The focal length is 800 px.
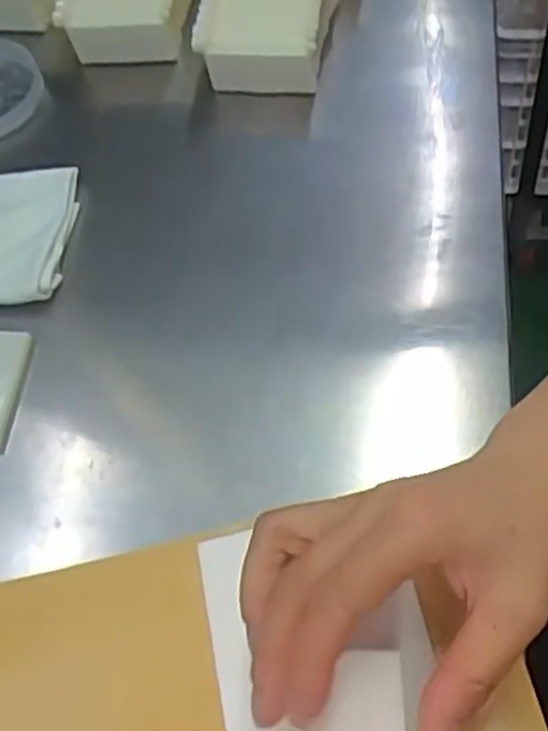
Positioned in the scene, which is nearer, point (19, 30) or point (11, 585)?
point (11, 585)

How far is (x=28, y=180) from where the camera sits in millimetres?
522

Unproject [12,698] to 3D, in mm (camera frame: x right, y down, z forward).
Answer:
(-123, 157, 378)

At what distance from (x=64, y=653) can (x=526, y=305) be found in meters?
1.055

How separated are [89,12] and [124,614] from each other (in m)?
0.406

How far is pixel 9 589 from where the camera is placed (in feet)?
1.308

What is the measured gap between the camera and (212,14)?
536 mm

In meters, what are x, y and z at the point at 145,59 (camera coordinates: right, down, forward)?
(-0.091, -0.217, 0.584)

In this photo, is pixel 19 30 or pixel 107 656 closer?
pixel 107 656

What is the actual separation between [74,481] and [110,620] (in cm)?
7.6

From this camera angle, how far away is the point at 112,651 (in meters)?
0.387

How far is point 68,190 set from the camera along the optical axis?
519 mm

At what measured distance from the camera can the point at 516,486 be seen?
0.308m

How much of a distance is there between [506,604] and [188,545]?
0.172 meters

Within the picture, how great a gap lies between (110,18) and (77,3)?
0.024 m

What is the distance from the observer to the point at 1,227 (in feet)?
1.646

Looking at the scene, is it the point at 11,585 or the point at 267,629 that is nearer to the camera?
the point at 267,629

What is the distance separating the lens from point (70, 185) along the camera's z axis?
52.4 centimetres

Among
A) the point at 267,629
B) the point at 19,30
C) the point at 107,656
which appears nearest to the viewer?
the point at 267,629

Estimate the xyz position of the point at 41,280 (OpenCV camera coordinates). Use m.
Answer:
(-0.137, -0.050, 0.483)

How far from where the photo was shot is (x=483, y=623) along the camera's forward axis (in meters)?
0.283

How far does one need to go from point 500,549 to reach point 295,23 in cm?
38.2

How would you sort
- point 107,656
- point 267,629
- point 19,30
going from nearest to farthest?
point 267,629 < point 107,656 < point 19,30
